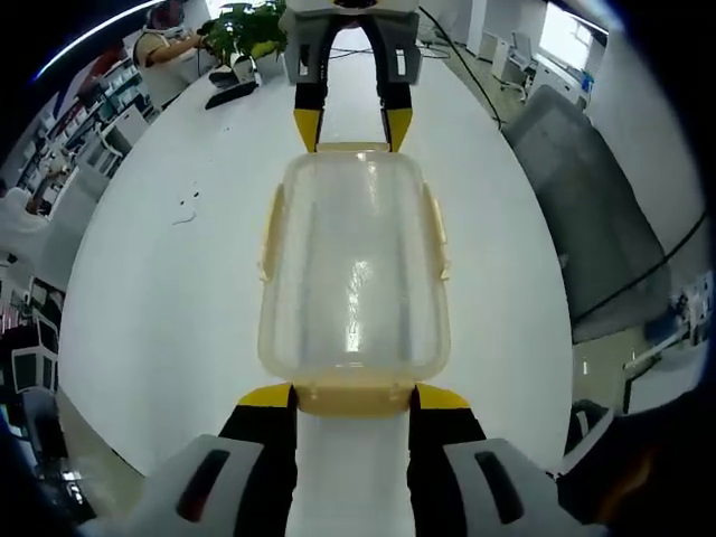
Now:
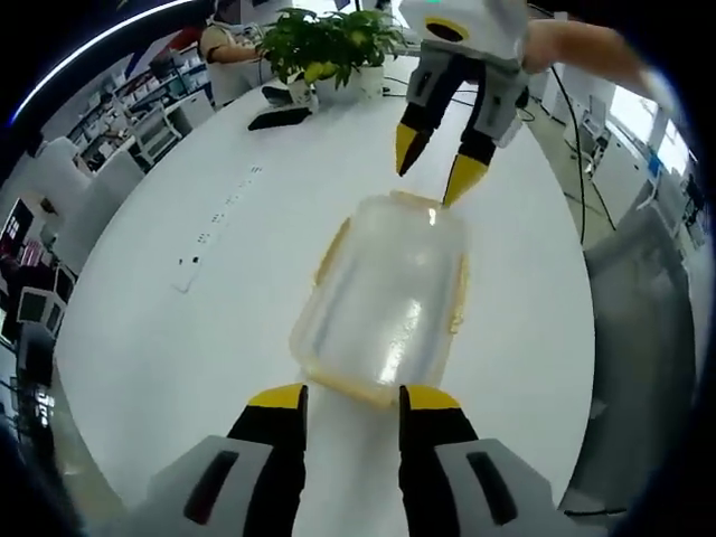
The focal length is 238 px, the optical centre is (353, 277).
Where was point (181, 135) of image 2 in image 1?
[122, 153]
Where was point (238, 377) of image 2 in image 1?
[257, 250]
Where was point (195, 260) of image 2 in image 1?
[194, 197]
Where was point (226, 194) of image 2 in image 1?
[206, 151]
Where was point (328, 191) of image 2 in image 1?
[293, 125]
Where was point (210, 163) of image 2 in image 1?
[180, 141]
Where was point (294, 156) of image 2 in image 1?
[256, 113]
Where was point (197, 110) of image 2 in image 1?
[132, 125]
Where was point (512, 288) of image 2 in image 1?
[444, 152]
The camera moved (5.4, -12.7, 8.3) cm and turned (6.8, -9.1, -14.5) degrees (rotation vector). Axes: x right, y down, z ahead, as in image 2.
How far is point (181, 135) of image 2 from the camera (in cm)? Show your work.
Same point in image 1: (122, 153)
Lens distortion: too large to triangulate
Depth ~ 188.6 cm
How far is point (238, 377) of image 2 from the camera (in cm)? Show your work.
Same point in image 1: (257, 250)
Lens distortion: too large to triangulate
Depth ~ 21.2 cm
